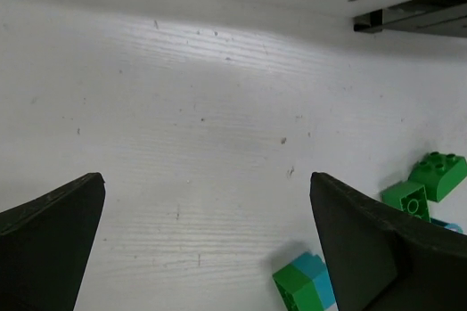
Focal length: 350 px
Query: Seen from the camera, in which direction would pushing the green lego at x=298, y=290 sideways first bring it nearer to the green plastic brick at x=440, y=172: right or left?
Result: right
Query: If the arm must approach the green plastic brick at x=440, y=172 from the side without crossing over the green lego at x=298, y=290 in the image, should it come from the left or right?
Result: right
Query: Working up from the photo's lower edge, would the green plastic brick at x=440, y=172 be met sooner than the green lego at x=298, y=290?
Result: no
